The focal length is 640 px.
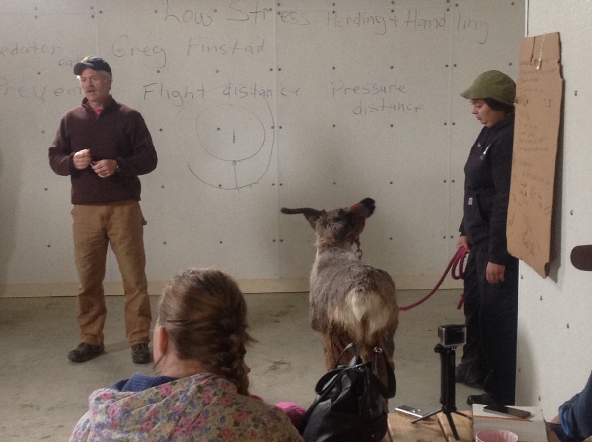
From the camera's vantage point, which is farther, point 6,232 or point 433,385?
point 6,232

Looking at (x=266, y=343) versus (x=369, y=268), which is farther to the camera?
(x=266, y=343)

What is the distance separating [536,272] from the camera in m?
2.47

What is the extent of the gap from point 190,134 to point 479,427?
153 inches

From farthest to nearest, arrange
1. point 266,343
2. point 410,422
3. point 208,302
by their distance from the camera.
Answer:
1. point 266,343
2. point 410,422
3. point 208,302

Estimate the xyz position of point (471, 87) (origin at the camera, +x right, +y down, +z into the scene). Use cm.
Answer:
(88, -67, 318)

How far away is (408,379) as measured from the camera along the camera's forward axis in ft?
11.7

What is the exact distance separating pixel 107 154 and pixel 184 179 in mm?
1421

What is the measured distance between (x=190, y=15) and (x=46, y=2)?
1.13 metres

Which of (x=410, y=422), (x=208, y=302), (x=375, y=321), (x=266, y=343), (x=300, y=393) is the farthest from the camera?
(x=266, y=343)

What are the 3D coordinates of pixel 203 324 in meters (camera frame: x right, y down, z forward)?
(-0.20, 0.23, 1.39)

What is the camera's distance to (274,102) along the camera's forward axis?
5164mm

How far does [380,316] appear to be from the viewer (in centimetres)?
283

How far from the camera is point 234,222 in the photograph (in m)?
5.32

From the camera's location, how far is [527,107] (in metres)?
2.55

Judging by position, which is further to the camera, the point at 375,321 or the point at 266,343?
the point at 266,343

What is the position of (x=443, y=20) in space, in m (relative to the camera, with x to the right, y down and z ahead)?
(1.17, -1.59, 5.06)

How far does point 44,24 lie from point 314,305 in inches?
133

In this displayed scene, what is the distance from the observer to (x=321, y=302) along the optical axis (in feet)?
10.2

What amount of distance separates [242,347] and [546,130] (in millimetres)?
1491

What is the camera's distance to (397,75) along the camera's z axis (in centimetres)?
514

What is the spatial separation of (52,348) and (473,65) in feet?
12.4

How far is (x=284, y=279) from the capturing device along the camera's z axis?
17.7 ft
